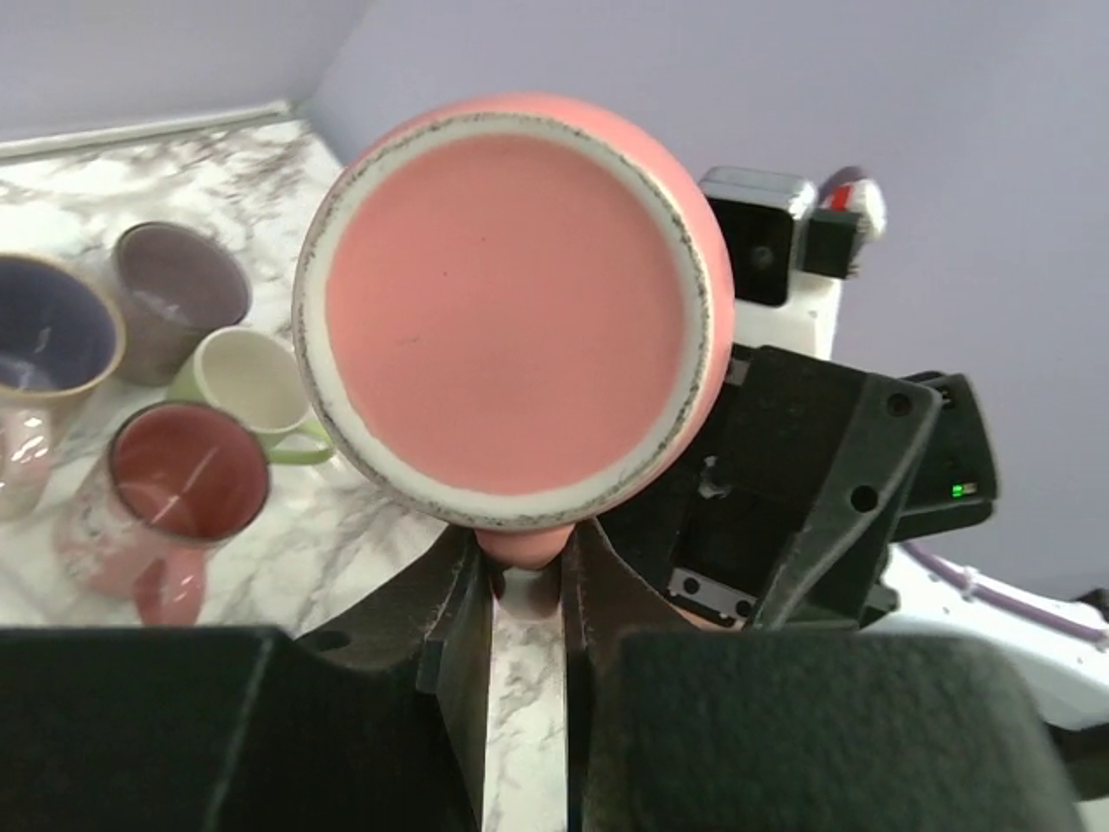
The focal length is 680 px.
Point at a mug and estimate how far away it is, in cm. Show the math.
Location: (179, 484)
Opposite edges: (111, 595), (226, 412)
Size in pixels = sqrt((226 - 111)^2 + (595 - 412)^2) = 216 px
True size ≈ 13.3 cm
Distance from the camera = focal length * true size / size in pixels = 680 * 13.3 / 216 = 41.9 cm
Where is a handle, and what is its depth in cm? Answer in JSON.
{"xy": [25, 429], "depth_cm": 34.6}
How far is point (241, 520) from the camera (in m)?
0.39
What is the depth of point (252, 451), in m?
0.41
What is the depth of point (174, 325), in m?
0.44
